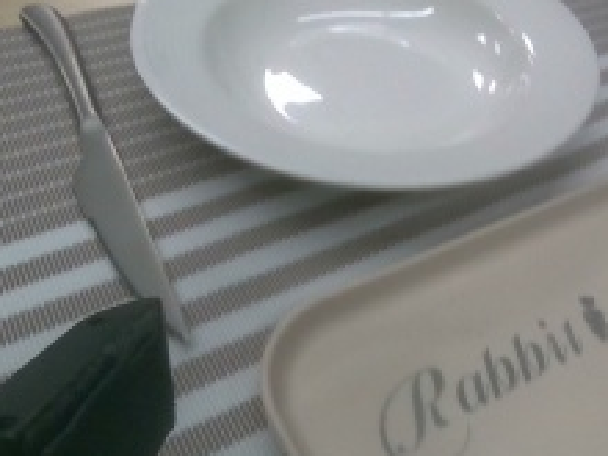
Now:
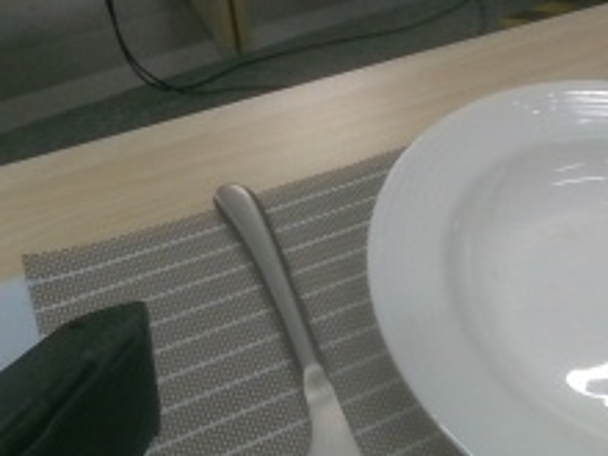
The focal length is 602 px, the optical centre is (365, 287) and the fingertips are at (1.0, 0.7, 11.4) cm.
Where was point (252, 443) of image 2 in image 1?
[31, 169]
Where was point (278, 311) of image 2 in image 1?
[67, 88]
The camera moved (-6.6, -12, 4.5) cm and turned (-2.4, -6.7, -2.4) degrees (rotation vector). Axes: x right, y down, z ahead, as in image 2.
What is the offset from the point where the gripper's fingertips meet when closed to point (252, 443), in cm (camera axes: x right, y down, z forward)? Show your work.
Match in image 1: (31, 169)
Lens distortion: small
With the camera's turn undone = (31, 169) rotated by (2.4, 6.7, 2.4) degrees = (121, 138)
Shift in y = 138 − 443 = -305 px
Pixels from centre = 138 − 287 = -149 px
Depth = (focal length × move down − pixels from centre × move ahead) ÷ shift = (602 × (-12) − (-149) × 4.5) ÷ (-305) = (-7224 − (-670.5)) ÷ (-305) = -6553.5 ÷ (-305) = 21.5 cm
Right of the camera = (x − centre x) × depth ÷ focal length = (252 − 365) × 21.5 ÷ 602 = -4.0 cm
Down from the camera = (y − centre y) × depth ÷ focal length = (443 − 287) × 21.5 ÷ 602 = 5.6 cm
Offset = (right, down, depth) − fingertips = (-4.0, 5.6, 21.5) − (1.0, 0.7, 11.4) = (-5.0, 4.9, 10.1) cm
Between the fingers? no
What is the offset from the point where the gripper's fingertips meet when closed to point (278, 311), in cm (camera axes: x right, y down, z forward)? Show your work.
Match in image 1: (67, 88)
Lens distortion: small
With the camera's turn undone = (67, 88) rotated by (2.4, 6.7, 2.4) degrees = (155, 59)
Shift in y = 59 − 311 = -252 px
Pixels from centre = 59 − 287 = -228 px
Depth = (focal length × move down − pixels from centre × move ahead) ÷ shift = (602 × (-12) − (-228) × 4.5) ÷ (-252) = (-7224 − (-1026)) ÷ (-252) = -6198 ÷ (-252) = 24.6 cm
Right of the camera = (x − centre x) × depth ÷ focal length = (278 − 365) × 24.6 ÷ 602 = -3.6 cm
Down from the camera = (y − centre y) × depth ÷ focal length = (311 − 287) × 24.6 ÷ 602 = 1.0 cm
Offset = (right, down, depth) − fingertips = (-3.6, 1.0, 24.6) − (1.0, 0.7, 11.4) = (-4.6, 0.3, 13.2) cm
Between the fingers? no
